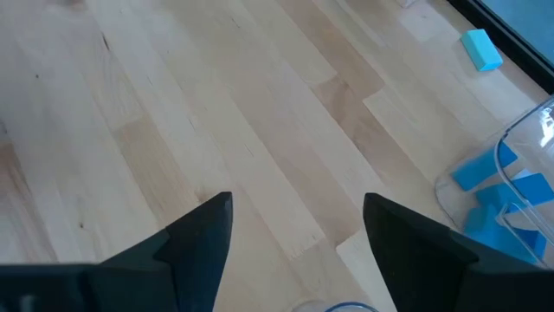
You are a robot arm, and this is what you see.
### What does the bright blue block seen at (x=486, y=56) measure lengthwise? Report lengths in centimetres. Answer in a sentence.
I'd say 6.5 cm.

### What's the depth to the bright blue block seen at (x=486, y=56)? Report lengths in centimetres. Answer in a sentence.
That's 38.3 cm.

